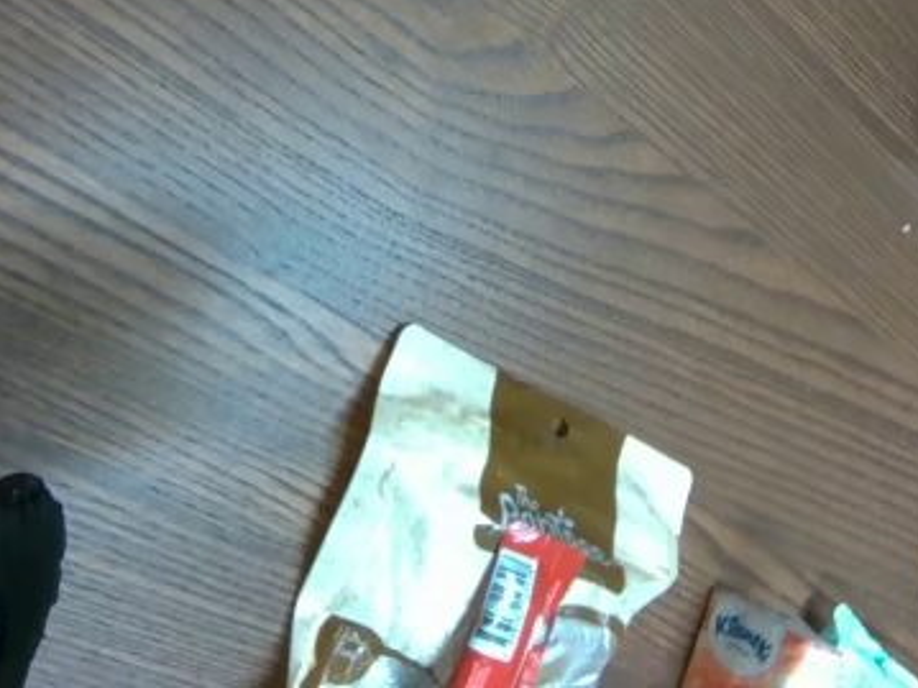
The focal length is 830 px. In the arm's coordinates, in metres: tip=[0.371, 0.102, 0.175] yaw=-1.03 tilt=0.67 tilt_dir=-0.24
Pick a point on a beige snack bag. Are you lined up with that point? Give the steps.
Beige snack bag: at (487, 456)
Spot straight below the gripper: (191, 332)
Offset right in the image ≈ 0.094 m
Offset up in the image ≈ -0.046 m
Image right, in the arm's axes = (cos(yaw), sin(yaw)) = (cos(-1.03), sin(-1.03)) = (0.515, -0.857)
Image up, in the arm's axes = (-sin(yaw), cos(yaw)) = (0.857, 0.515)
Move = offset right · image right + offset up · image up = 0.094 · (0.515, -0.857) + (-0.046) · (0.857, 0.515) = (0.009, -0.104) m
Target = tip + move = (0.371, 0.102) + (0.009, -0.104) = (0.380, -0.002) m
Distance to move = √(0.009² + (-0.104)²) = 0.104 m
Lined up (within 0.02 m)? 0.104 ≥ 0.02, so no
